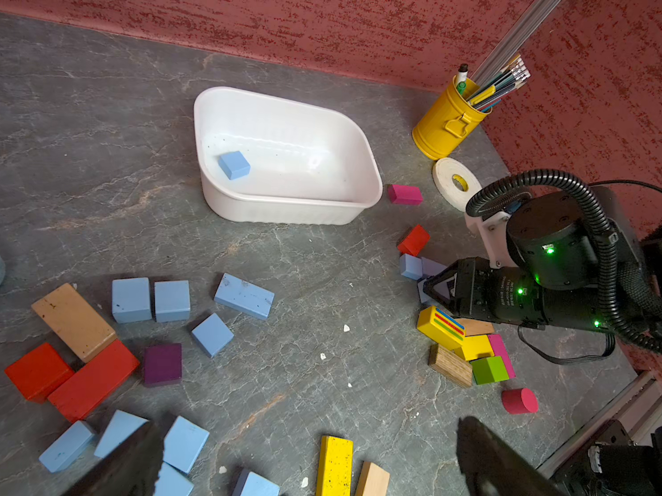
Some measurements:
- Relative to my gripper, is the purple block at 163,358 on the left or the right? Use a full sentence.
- Measured against the claw, the purple block at 163,358 lies left.
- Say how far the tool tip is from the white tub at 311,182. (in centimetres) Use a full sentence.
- From the end effector fingertips to the white tub at 311,182 it is 40 centimetres.
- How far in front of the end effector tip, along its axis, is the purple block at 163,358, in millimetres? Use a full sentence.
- The approach-axis offset between the TCP and the purple block at 163,358 is 136 millimetres.
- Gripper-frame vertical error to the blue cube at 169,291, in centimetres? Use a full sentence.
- The up/down offset of the blue cube at 169,291 from the tool axis, in the gripper's frame, is 6 centimetres down.
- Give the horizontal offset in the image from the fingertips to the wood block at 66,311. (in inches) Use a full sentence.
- The lateral move that lines the hand up with the wood block at 66,311 is 8 inches left.
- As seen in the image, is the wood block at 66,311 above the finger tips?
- Yes.
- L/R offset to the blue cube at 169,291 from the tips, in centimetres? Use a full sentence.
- Compared with the fingertips, the blue cube at 169,291 sits off to the side by 13 centimetres left.
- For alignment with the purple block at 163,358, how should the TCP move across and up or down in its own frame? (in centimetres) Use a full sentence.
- The alignment correction needed for the purple block at 163,358 in the gripper frame is 13 centimetres left and 10 centimetres down.
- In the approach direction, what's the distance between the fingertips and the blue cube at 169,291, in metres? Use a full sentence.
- Along the tool axis, the blue cube at 169,291 sits beyond the tool tip by 0.18 metres.
